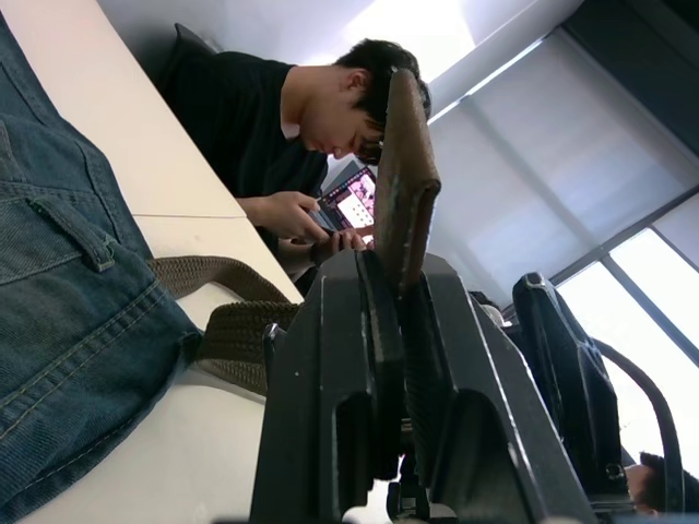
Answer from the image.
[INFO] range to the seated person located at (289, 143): 92.5 cm.
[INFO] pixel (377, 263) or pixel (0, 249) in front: Pixel (377, 263).
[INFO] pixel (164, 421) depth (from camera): 23.9 cm.
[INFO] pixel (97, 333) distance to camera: 20.9 cm.
